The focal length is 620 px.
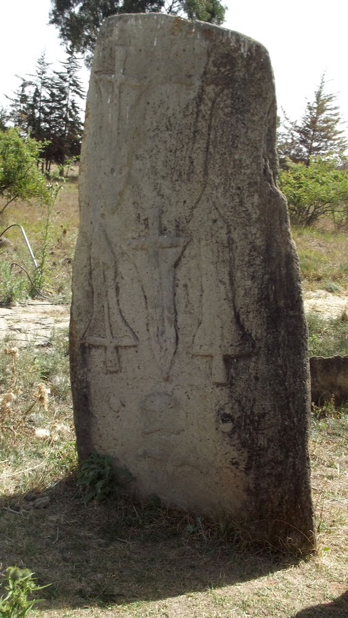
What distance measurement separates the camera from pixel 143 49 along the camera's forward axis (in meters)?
2.66

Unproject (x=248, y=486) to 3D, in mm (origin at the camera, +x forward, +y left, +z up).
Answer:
(2633, -314, -750)

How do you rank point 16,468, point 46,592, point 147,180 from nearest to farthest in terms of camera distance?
1. point 46,592
2. point 147,180
3. point 16,468

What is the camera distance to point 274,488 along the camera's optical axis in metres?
2.60

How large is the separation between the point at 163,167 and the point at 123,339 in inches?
30.9

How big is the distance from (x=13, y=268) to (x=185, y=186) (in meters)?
5.61

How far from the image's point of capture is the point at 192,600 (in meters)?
2.29

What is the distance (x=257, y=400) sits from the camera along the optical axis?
2.59 metres

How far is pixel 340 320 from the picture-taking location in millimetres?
5766

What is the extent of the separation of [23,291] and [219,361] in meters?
4.44

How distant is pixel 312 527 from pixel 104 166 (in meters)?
1.81

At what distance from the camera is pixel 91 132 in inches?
111

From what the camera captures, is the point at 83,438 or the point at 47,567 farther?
the point at 83,438

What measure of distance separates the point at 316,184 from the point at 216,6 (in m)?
14.3

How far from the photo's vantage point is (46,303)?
21.5 feet

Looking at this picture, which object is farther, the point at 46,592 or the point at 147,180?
the point at 147,180

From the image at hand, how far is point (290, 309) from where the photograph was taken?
257cm

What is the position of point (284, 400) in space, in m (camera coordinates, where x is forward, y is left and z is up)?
(2.58, -0.46, -0.38)

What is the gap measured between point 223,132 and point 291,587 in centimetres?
181

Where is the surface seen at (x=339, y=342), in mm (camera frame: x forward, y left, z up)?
(5199, -1381, -284)

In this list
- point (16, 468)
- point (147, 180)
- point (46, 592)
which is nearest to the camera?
point (46, 592)

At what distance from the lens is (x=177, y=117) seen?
263 centimetres

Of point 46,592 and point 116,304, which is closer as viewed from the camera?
point 46,592
